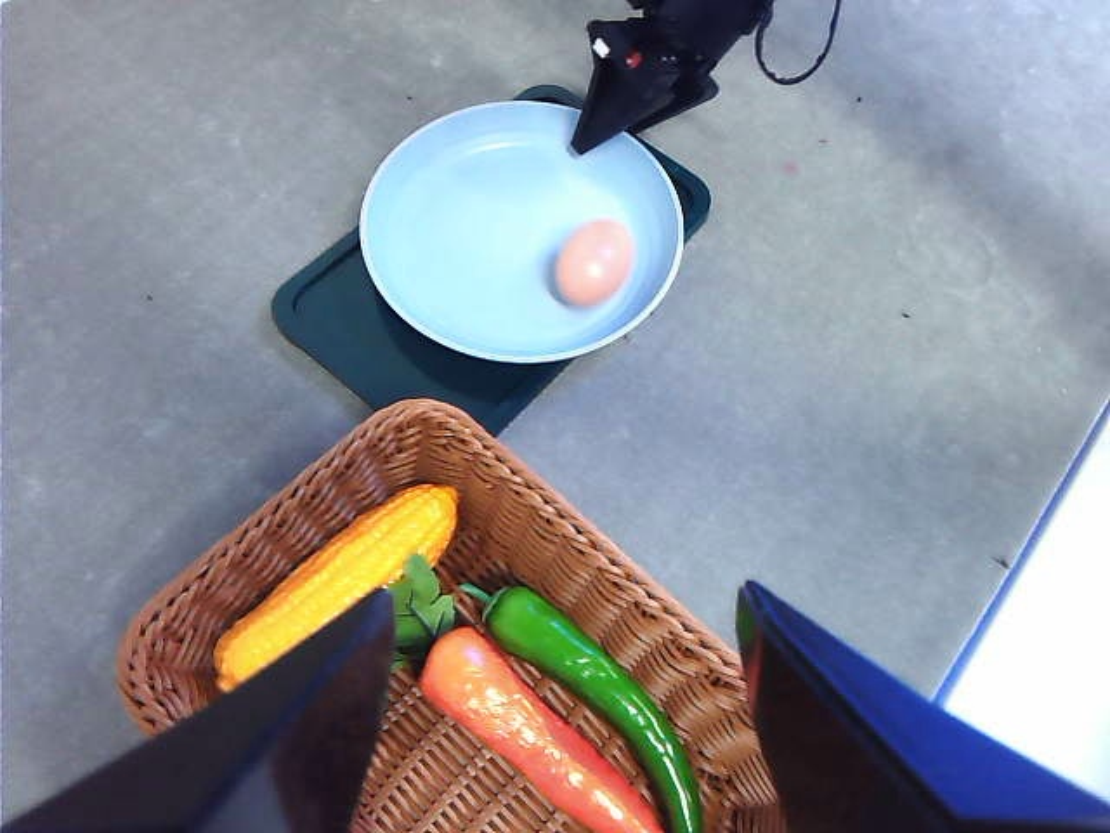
Depth comparison of the brown wicker basket and the black tray: the farther is the black tray.
The picture puts the pinkish-brown egg at a depth of 48.2 cm.
The blue plate sits 53.0 cm from the camera.
